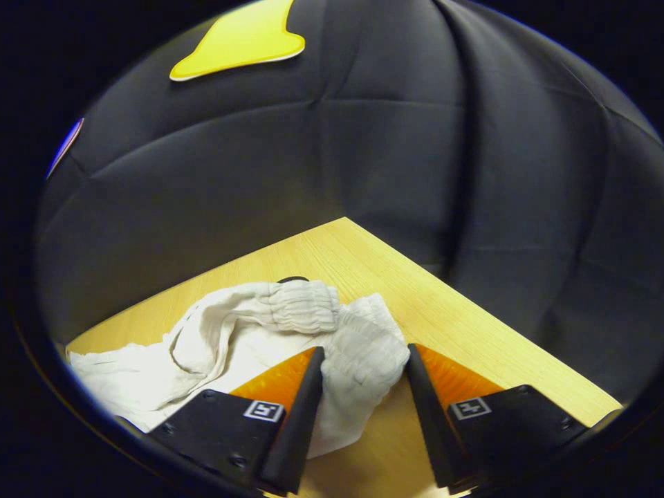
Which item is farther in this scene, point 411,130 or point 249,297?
point 411,130

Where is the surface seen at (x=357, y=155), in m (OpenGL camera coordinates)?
(0.033, 0.152, -0.289)

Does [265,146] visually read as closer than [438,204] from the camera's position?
Yes

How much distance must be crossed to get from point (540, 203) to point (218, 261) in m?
0.56

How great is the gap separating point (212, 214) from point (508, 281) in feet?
1.78

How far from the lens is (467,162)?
1.021 feet

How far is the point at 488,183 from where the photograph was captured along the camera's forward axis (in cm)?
29.8

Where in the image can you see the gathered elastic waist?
(362, 345)

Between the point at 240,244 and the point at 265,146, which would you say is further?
the point at 240,244

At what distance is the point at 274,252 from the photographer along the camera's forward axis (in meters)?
0.31

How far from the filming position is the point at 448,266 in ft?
1.36

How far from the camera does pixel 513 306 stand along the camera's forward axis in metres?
0.36

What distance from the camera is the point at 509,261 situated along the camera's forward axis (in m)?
0.33

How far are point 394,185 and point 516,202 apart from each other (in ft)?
0.74

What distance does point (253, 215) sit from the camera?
28.7cm

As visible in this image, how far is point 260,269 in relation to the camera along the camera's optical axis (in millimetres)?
282

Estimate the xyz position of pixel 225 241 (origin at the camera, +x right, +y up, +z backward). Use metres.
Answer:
(-0.153, 0.012, -0.290)

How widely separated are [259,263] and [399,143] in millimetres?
286
